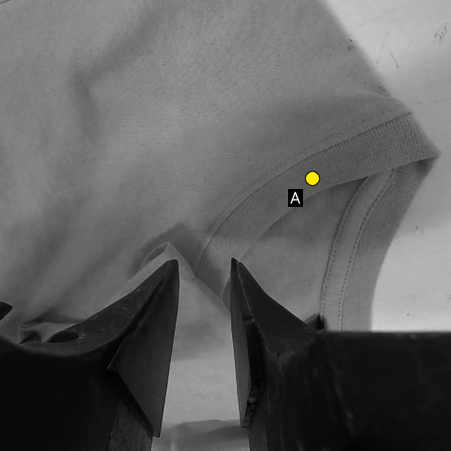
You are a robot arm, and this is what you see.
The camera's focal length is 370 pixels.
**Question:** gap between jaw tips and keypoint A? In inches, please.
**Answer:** 2.2

